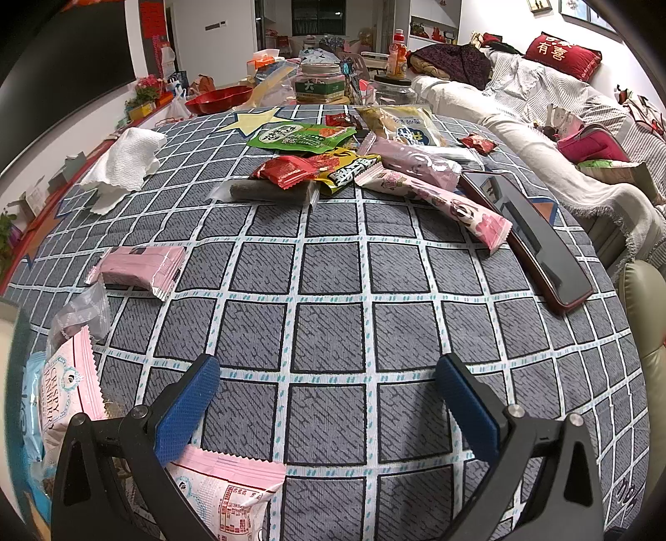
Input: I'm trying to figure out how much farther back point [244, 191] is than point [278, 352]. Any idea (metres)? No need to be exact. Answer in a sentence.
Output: The distance from the camera to point [244, 191] exceeds that to point [278, 352] by 0.08 m.
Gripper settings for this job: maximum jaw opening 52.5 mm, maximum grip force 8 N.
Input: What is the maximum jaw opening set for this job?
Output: The maximum jaw opening is set to 52.5 mm.
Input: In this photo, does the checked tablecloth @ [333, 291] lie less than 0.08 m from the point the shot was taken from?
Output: No.
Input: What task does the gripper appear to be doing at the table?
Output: Picking up or sorting snack packets
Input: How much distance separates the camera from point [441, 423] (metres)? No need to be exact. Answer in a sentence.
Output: The z-distance from the camera to point [441, 423] is 0.11 m.
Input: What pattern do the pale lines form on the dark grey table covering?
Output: A grid of squares
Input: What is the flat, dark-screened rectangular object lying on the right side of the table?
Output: A smartphone
